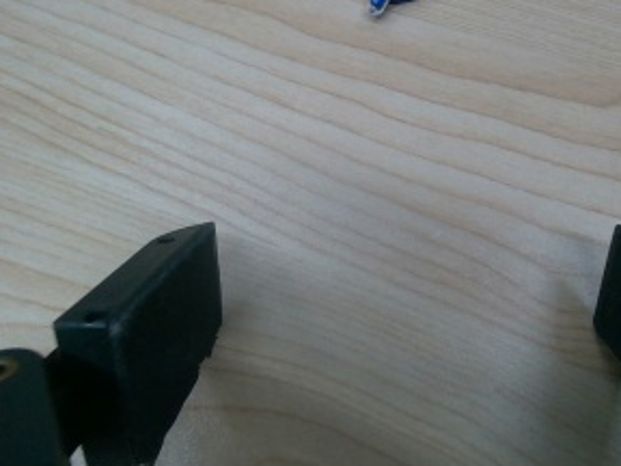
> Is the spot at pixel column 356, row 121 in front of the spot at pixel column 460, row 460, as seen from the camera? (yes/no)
no
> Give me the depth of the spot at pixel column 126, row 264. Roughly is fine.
About 8 cm.
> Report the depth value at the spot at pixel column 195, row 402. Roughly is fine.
About 10 cm from the camera.
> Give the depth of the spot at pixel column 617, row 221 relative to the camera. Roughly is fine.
Roughly 11 cm from the viewpoint.
